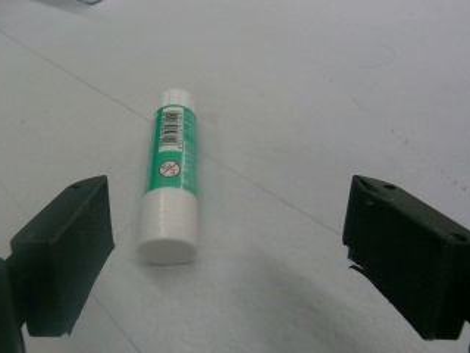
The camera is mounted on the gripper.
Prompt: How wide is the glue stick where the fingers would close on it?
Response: about 0.9 in

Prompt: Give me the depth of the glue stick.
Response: about 5.1 in

